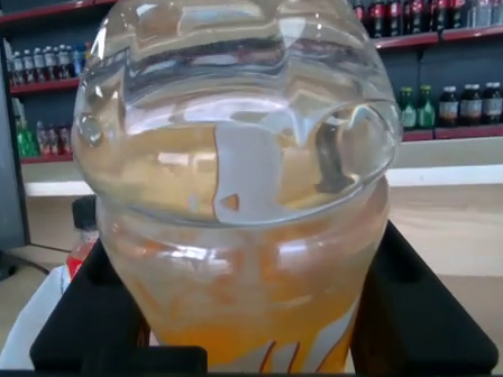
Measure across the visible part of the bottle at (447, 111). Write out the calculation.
True span ~ 17.5 cm
Edge pixels: (447, 127), (449, 87)
Span in pixels = sqrt((449 - 447)**2 + (127 - 87)**2) = 40 px
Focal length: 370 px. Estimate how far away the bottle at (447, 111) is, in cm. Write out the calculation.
Depth = focal length * true span / span in pixels = 370 * 17.5 / 40 = 161.9 cm
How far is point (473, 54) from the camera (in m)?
1.634
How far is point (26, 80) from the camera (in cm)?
186.0
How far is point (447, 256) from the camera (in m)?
0.487
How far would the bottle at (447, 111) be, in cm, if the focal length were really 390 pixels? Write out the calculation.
Depth = focal length * true span / span in pixels = 390 * 17.5 / 40 = 170.6 cm
